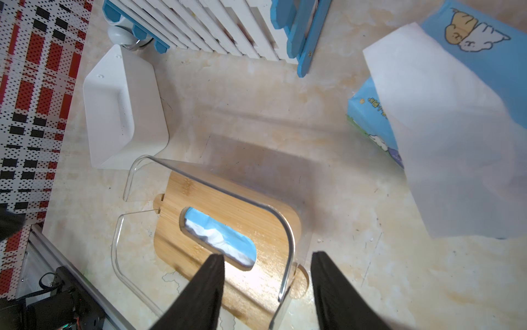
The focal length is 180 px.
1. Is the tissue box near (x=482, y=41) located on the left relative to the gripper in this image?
No
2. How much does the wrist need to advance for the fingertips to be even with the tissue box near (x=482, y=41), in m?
Close to 0.089 metres.
